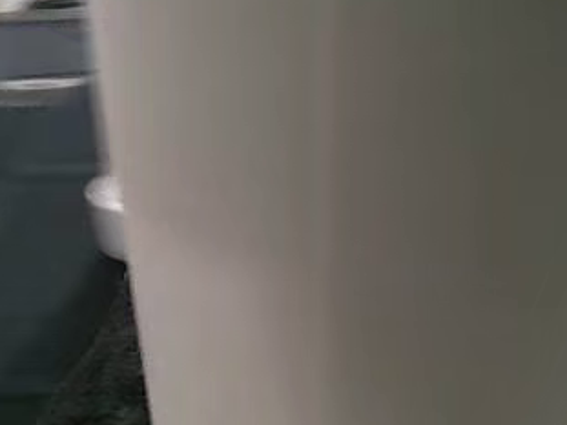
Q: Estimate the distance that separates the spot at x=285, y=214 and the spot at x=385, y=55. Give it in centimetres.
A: ~1.3 centimetres
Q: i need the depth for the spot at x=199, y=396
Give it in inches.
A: ~2.5 inches
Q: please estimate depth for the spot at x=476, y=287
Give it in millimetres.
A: ~51 millimetres
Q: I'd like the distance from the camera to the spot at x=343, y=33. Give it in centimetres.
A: ~4.5 centimetres
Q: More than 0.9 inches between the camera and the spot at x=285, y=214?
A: yes
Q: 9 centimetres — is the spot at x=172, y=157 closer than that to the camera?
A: yes
